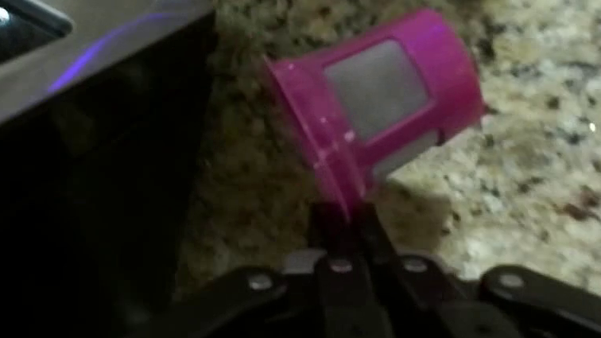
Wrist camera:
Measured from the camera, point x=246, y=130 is 26.6 cm away.
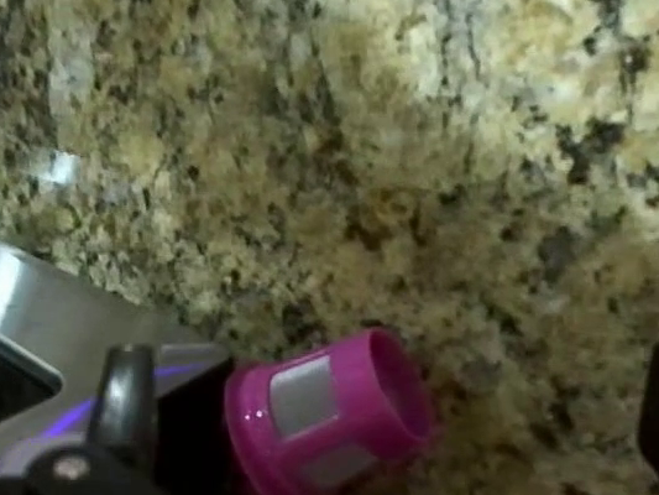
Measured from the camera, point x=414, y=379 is 27.1 cm away.
